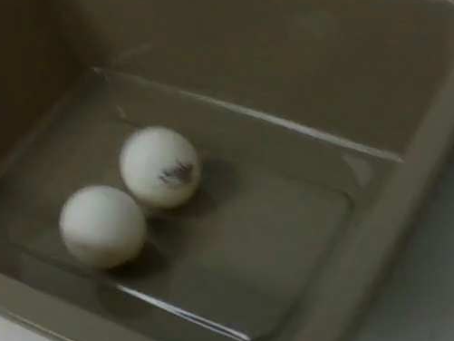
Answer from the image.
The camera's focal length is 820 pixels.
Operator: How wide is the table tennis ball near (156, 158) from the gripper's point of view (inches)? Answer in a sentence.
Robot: A gripper closing on the table tennis ball near (156, 158) needs an opening of about 1.6 inches.
